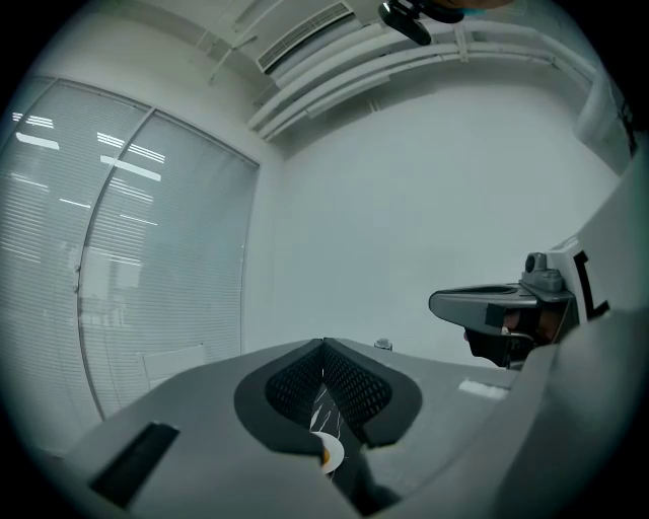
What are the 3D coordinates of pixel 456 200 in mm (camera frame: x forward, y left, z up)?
(609, -677, 307)

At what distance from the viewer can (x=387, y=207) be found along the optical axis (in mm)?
818

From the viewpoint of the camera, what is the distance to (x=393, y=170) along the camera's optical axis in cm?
82.8

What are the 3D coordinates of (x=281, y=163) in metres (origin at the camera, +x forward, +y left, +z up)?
(1.517, 0.480, 1.082)

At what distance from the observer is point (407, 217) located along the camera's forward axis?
0.750m

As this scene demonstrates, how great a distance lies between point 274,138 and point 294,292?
5.633ft

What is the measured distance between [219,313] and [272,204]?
105.3 centimetres

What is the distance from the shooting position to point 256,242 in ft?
3.974

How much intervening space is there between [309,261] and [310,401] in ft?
3.243

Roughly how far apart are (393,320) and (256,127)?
6.705ft

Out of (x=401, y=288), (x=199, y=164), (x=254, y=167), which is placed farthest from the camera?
(x=254, y=167)

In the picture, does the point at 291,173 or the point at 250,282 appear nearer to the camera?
the point at 250,282

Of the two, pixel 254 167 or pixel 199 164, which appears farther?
pixel 254 167

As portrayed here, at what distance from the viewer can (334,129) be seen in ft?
3.991

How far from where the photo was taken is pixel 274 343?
1.129 metres

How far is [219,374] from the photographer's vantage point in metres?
0.048

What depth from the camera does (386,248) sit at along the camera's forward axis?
785 mm

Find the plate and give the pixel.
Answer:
[331, 444]
